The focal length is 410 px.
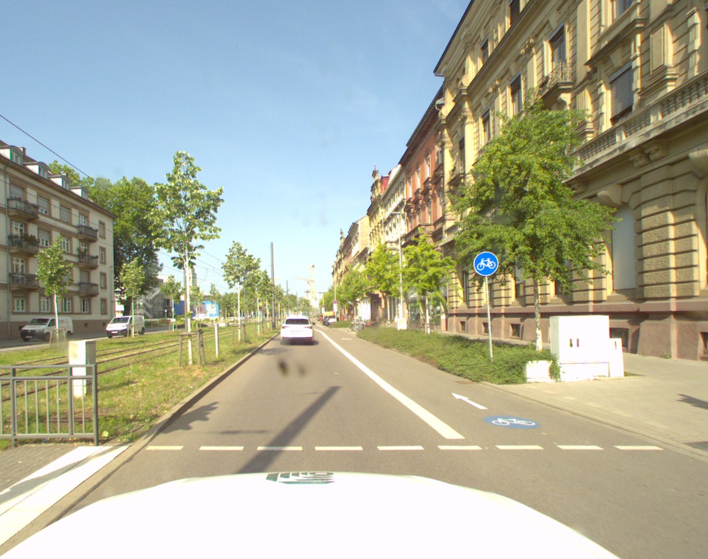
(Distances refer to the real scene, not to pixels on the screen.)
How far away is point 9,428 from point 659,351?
1589 centimetres

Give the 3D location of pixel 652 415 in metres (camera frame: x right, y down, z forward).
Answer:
(4.24, 1.98, 6.54)

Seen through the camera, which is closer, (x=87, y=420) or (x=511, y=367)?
(x=87, y=420)

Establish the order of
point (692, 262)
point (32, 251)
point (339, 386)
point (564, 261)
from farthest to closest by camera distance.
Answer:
point (32, 251)
point (692, 262)
point (564, 261)
point (339, 386)

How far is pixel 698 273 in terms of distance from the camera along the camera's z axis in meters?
12.7

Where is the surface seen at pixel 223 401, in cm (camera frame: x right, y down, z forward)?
(-235, 215, 694)

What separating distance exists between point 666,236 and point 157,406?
14404mm

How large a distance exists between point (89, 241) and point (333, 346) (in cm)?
3897

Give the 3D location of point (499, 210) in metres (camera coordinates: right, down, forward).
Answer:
(3.84, -1.81, 12.27)

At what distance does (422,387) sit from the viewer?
29.3 feet

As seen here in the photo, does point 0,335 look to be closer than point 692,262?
No

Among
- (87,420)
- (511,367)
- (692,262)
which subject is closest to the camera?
(87,420)

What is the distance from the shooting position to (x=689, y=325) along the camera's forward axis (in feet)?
41.7

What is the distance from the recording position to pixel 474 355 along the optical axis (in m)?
12.4

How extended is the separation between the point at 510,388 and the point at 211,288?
56.1m

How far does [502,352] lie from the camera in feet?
38.2

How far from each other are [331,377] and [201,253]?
204 inches

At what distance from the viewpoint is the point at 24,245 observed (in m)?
33.5

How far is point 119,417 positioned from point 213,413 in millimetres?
1383

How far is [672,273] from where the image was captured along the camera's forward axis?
43.6ft

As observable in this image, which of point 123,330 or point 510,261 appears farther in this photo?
point 123,330

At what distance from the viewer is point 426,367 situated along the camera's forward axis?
12896 mm

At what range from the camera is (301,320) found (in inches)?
829
